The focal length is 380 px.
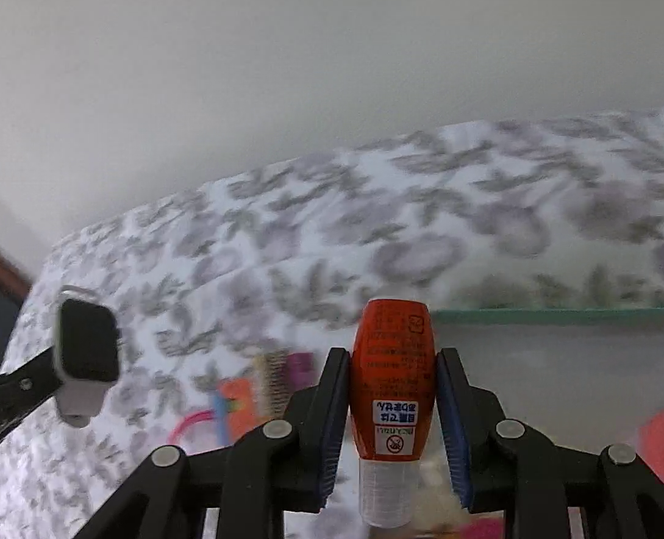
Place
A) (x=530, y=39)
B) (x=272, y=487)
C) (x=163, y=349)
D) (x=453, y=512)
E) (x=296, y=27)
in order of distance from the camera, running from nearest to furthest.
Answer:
(x=272, y=487) → (x=453, y=512) → (x=530, y=39) → (x=296, y=27) → (x=163, y=349)

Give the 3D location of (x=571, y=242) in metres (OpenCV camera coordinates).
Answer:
(0.170, -0.019, 0.229)

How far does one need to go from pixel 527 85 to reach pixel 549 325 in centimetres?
24.9

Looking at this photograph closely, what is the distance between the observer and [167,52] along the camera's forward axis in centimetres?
36.1

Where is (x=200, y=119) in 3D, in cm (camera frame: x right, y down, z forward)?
(-17.4, -18.7, 43.3)

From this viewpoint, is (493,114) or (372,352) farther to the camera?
(493,114)

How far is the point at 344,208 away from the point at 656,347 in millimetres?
279

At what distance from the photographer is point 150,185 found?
0.553 meters

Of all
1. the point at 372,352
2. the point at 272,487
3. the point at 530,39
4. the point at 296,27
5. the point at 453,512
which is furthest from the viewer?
the point at 296,27

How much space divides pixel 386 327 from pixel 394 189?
9.30 inches

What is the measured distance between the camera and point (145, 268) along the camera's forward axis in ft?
1.477

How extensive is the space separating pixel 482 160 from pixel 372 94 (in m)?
0.136

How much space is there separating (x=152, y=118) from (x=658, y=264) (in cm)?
57.8

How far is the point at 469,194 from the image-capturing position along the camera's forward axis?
0.293 m

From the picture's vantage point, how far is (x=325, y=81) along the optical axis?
0.359 m

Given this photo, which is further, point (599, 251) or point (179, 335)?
point (179, 335)

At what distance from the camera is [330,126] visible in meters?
0.399

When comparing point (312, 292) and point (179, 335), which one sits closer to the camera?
point (312, 292)

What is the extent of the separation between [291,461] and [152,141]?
0.527 m

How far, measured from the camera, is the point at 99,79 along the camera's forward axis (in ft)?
1.318

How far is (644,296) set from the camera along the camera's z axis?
0.602ft

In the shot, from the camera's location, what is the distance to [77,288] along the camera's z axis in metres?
0.530

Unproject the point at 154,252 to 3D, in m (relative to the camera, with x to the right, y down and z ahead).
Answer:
(-0.236, -0.021, 0.458)
